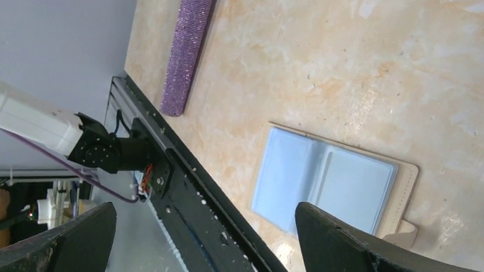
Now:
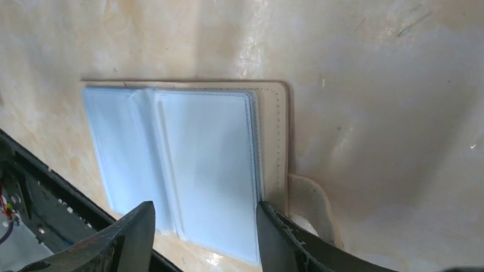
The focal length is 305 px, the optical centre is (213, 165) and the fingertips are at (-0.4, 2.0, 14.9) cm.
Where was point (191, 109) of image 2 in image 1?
[352, 163]
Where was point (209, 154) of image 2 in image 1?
[351, 192]
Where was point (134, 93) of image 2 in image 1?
[313, 142]
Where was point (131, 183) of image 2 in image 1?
[278, 197]
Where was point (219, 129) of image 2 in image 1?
[365, 179]
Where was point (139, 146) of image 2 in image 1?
[299, 173]
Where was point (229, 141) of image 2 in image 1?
[370, 189]
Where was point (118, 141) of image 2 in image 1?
[284, 168]
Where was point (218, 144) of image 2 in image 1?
[360, 187]
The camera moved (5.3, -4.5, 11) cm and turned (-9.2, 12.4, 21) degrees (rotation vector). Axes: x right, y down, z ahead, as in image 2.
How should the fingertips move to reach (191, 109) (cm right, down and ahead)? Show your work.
In image 1: (352, 163)
Lens distortion: small
Corrected for the turn = (352, 163) rotated by (9.2, -12.4, -21) degrees = (264, 80)
Parallax in x = 264 - 191 = 73 px
Pixels from centre = 264 - 213 = 51 px
Depth = (focal length × move right - pixels from centre × move ahead) / parallax = (305 × 5.3 - 51 × 11) / 73 = (1616.5 - 561) / 73 = 1055.5 / 73 = 14.5 cm
Right of the camera = (x - centre x) × depth / focal length = (191 - 213) × 14.5 / 305 = -1.0 cm
Down from the camera = (y - centre y) × depth / focal length = (109 - 165) × 14.5 / 305 = -2.7 cm
From the fingertips = (right, down, depth) - fingertips = (-1.0, -2.7, 14.5) - (-0.4, 2.0, 14.9) = (-0.6, -4.7, -0.4) cm
Would the fingertips close on that exact spot? no
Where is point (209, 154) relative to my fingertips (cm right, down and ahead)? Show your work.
In image 1: (351, 192)
Lens distortion: small
Corrected for the turn = (351, 192) rotated by (9.2, -12.4, -21) degrees = (272, 107)
Parallax in x = 272 - 209 = 63 px
Pixels from centre = 272 - 213 = 59 px
Depth = (focal length × move right - pixels from centre × move ahead) / parallax = (305 × 5.3 - 59 × 11) / 63 = (1616.5 - 649) / 63 = 967.5 / 63 = 15.4 cm
Right of the camera = (x - centre x) × depth / focal length = (209 - 213) × 15.4 / 305 = -0.2 cm
Down from the camera = (y - centre y) × depth / focal length = (154 - 165) × 15.4 / 305 = -0.6 cm
From the fingertips = (right, down, depth) - fingertips = (-0.2, -0.6, 15.4) - (-0.4, 2.0, 14.9) = (0.2, -2.6, 0.5) cm
Would the fingertips close on that exact spot? no
